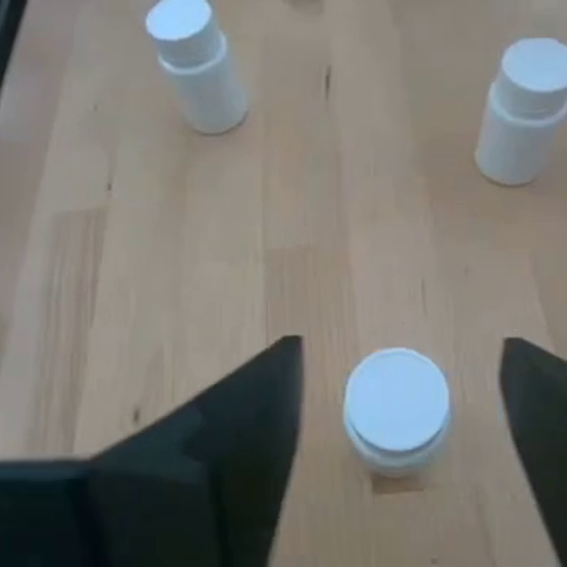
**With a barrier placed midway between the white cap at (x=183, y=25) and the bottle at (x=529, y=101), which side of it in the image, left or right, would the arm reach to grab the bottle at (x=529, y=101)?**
Right.

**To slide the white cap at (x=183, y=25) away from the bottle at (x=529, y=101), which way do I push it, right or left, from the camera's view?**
Left.

